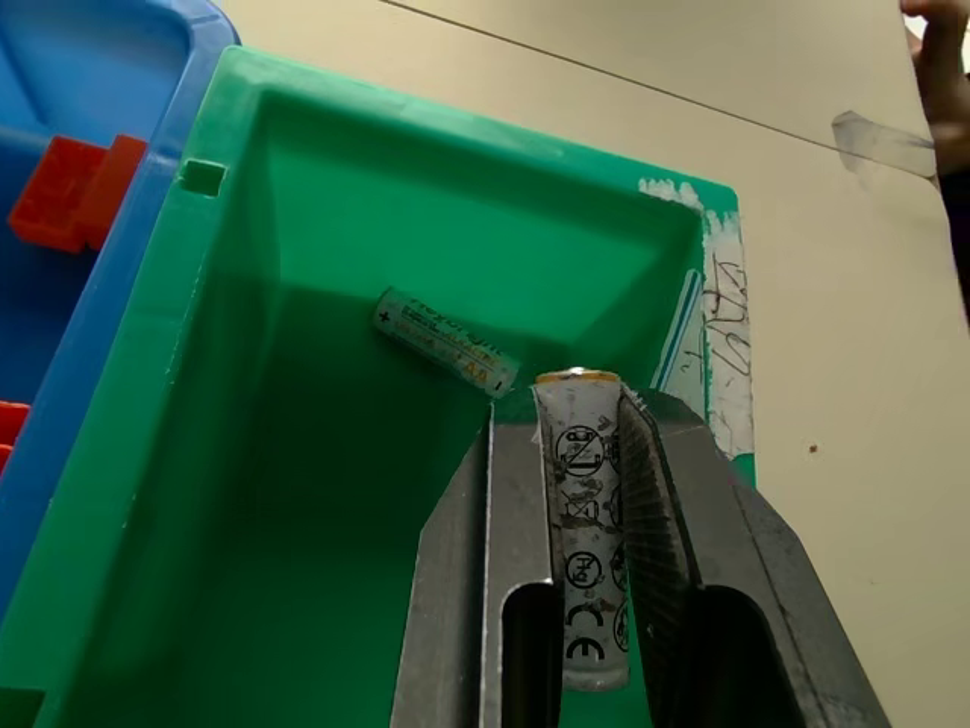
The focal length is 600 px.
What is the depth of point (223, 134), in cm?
12.0
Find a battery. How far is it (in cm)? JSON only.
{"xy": [582, 530], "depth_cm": 8.6}
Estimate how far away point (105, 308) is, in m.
0.107
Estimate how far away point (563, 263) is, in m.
0.167
